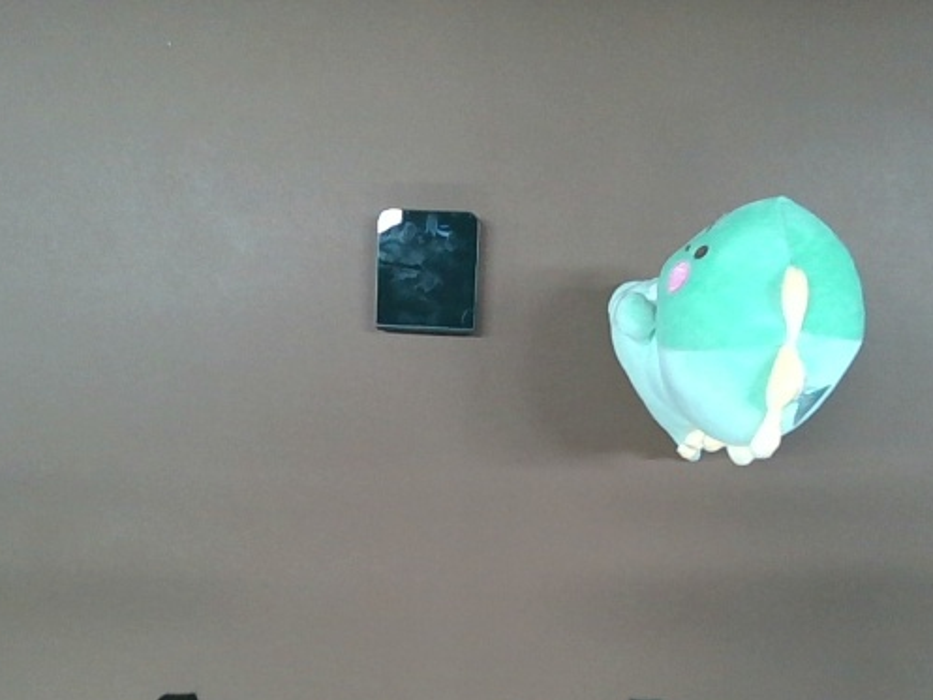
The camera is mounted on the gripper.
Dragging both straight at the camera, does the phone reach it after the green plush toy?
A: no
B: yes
B
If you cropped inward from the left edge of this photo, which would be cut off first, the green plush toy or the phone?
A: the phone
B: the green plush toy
A
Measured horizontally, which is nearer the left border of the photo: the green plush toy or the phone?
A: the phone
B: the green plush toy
A
